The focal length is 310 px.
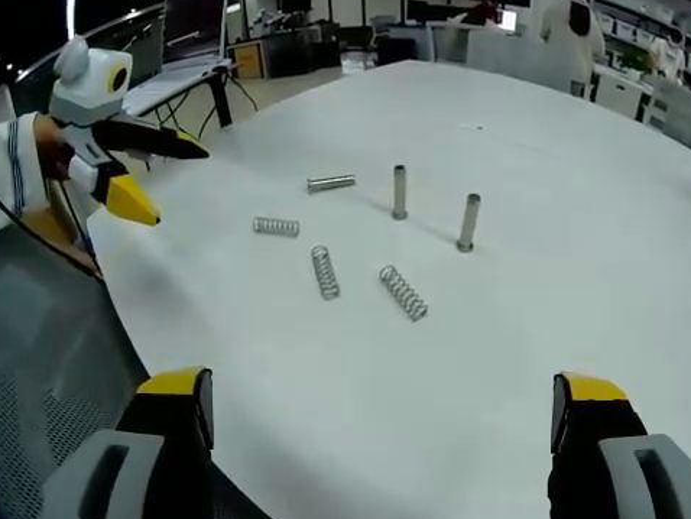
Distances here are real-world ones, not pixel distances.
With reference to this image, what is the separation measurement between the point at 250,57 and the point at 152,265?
5.169 metres

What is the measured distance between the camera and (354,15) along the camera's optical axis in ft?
13.851

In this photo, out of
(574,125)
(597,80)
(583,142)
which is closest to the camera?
(583,142)

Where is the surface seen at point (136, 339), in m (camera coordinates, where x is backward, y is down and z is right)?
(-0.239, 0.078, -0.203)

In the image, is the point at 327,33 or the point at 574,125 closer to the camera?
the point at 574,125

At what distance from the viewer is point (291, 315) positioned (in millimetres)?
246

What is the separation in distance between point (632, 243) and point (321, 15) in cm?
610.6

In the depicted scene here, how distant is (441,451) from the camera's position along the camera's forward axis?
158 mm

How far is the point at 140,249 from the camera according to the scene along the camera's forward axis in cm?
33.1

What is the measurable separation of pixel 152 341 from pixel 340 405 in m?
0.182

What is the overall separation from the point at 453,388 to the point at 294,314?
0.445 ft

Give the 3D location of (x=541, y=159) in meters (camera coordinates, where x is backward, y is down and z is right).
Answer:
(-0.391, -0.155, 0.305)

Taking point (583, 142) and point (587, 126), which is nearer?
point (583, 142)

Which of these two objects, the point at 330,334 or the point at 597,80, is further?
the point at 597,80

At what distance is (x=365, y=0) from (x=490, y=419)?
6072mm

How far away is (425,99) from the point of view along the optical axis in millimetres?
611

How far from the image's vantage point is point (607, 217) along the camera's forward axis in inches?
11.18

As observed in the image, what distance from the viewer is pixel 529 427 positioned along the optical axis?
155 mm

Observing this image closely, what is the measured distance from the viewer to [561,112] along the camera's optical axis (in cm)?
56.7

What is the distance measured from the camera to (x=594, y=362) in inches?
6.81

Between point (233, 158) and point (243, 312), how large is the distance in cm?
32.5

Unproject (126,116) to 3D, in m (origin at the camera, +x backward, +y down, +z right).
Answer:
(-0.243, -0.148, -0.244)

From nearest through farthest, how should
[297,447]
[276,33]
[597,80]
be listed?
[297,447]
[597,80]
[276,33]
